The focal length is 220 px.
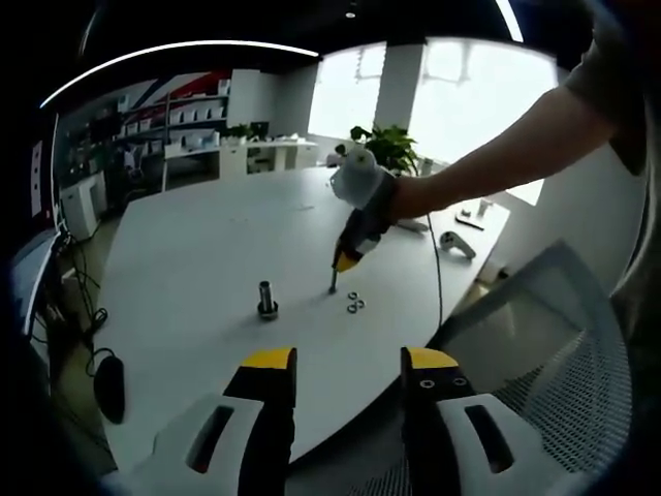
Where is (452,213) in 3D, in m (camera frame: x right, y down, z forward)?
(0.550, -0.199, 1.009)

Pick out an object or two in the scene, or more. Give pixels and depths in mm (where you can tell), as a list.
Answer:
- mesh chair (547, 351)
- black bag (106, 389)
- thick stud (266, 301): 315 mm
- thin upright stud (333, 281): 400 mm

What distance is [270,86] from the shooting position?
3.962m

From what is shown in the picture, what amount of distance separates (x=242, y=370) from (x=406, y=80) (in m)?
3.216

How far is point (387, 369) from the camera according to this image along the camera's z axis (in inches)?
11.25

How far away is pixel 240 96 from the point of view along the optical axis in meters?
3.685

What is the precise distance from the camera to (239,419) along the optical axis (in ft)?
0.158

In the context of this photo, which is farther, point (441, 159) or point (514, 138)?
point (441, 159)

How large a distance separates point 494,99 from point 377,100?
1624mm

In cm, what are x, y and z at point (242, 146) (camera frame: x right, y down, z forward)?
(-141.0, -145.5, 250.4)

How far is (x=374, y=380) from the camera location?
0.268m

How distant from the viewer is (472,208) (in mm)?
1207

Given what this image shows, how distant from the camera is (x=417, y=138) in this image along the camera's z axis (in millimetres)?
2447

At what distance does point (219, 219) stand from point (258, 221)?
135 mm

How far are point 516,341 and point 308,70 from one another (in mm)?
5430

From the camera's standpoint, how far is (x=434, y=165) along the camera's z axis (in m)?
2.381

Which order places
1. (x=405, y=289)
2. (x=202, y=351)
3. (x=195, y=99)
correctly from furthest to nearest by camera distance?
1. (x=195, y=99)
2. (x=405, y=289)
3. (x=202, y=351)

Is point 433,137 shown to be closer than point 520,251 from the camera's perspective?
No
